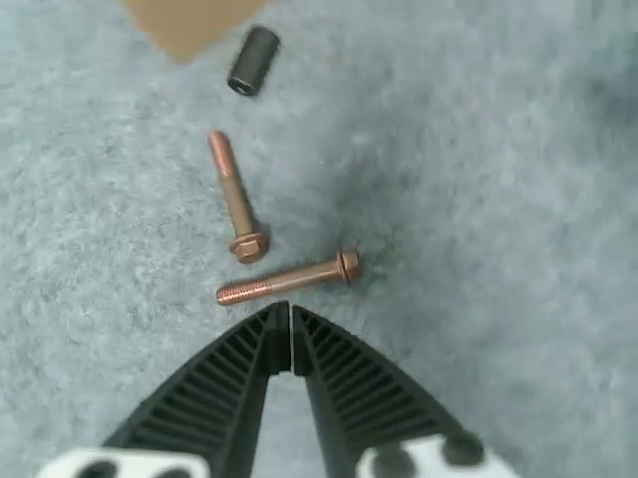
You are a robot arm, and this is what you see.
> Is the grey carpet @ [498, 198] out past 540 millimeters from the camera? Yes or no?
No.
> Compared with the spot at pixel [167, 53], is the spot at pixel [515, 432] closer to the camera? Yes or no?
Yes.
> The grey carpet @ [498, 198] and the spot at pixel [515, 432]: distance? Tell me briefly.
Estimated: 110 millimeters.
